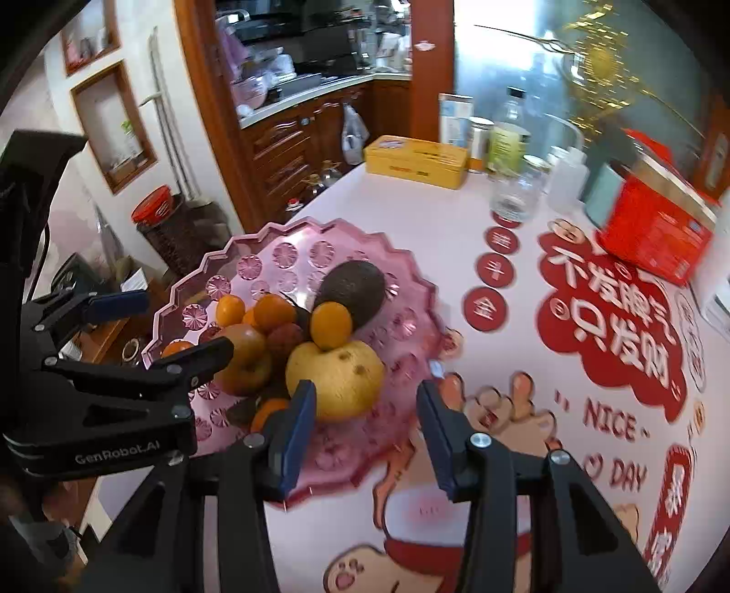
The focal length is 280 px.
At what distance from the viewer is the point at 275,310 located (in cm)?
23.0

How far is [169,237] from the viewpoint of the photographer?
90.9cm

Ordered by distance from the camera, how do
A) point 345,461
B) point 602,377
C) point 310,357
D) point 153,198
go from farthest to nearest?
point 153,198, point 602,377, point 310,357, point 345,461

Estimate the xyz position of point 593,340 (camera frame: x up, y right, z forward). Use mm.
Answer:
(-32, 276, 255)

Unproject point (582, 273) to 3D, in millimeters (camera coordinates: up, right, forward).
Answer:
(59, 316, 314)

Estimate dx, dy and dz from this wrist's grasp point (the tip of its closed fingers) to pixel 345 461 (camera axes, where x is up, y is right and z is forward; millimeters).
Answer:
(-60, -15, 36)

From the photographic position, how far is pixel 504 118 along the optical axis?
1.170 ft

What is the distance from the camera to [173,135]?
78.6 centimetres

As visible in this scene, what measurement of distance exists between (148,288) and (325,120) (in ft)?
4.126

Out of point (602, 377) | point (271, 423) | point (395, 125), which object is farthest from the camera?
point (395, 125)

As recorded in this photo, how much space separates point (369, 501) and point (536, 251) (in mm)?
376

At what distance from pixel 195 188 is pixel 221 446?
130.2 centimetres

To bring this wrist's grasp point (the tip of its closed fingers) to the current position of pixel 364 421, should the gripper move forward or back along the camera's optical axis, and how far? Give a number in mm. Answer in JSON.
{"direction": "forward", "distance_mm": 67}

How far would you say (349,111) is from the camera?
4.585ft

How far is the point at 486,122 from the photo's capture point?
39.5cm

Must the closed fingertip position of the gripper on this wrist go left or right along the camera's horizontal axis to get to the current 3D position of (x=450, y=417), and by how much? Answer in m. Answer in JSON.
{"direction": "right", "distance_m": 0.029}

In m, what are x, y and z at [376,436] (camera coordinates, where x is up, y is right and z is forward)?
(-0.081, 0.007, 0.171)

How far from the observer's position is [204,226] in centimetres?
112.5

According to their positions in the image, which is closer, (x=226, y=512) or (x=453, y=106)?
(x=226, y=512)

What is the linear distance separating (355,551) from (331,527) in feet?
0.095

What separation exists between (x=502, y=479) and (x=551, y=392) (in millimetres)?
229

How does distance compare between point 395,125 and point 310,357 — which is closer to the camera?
point 310,357

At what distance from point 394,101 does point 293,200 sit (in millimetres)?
1127

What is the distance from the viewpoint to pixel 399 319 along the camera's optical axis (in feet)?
0.788

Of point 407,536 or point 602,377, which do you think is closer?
point 407,536

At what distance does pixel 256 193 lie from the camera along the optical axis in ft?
3.426

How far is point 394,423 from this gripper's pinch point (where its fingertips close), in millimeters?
56
